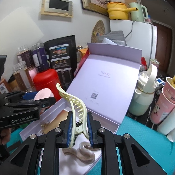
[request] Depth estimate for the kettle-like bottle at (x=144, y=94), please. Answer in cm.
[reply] 21.7 centimetres
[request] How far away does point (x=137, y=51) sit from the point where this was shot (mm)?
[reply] 229 millimetres
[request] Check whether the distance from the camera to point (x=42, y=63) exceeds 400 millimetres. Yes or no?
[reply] No
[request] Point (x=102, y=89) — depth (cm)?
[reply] 26.1 centimetres
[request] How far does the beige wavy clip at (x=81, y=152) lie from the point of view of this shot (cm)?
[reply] 16.2 centimetres
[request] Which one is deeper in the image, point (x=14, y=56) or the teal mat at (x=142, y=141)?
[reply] Point (x=14, y=56)
